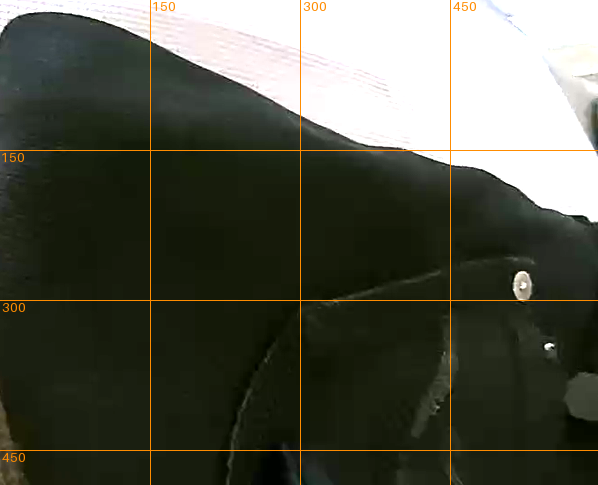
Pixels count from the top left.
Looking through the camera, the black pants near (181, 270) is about 11.3 cm away.
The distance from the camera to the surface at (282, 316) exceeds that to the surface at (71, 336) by 2.4 cm.
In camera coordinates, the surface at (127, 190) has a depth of 11.1 cm.
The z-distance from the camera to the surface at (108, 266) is 10.5 cm.
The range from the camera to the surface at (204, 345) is 11.2 cm.
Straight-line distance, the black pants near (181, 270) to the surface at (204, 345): 1.6 cm.
